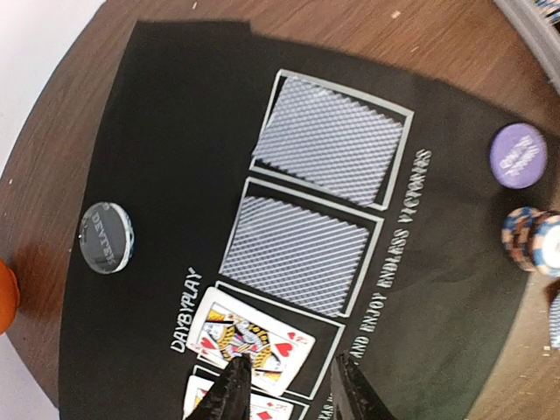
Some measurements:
Q: Which of the card at [228, 328] or the purple disc would a right-to-left scan of the image pass over second?
A: The card.
Q: If the card at [228, 328] tows the purple disc behind it, which way is the pair heading in the image, left or right?
A: Left.
